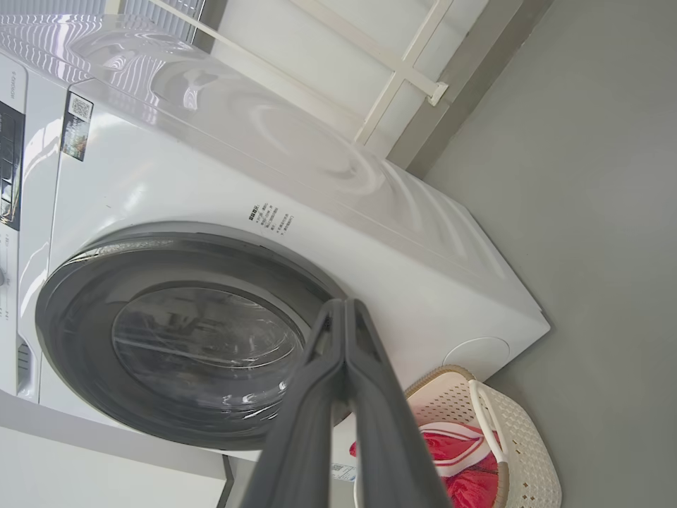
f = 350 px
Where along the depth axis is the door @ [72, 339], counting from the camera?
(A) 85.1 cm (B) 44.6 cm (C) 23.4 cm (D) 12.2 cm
(B) 44.6 cm
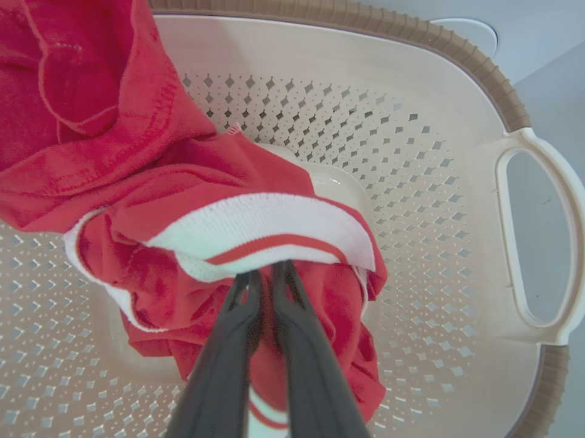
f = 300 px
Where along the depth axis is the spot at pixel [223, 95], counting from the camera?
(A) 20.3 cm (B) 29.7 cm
(A) 20.3 cm
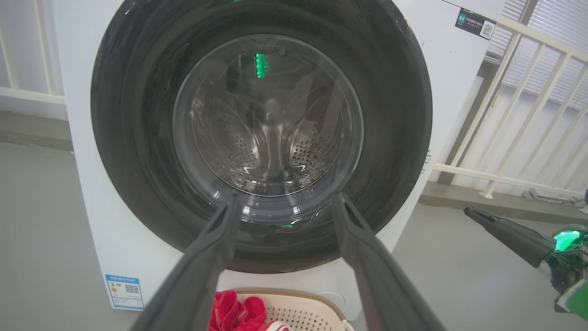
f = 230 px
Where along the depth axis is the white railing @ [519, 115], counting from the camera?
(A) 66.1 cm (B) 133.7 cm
(B) 133.7 cm
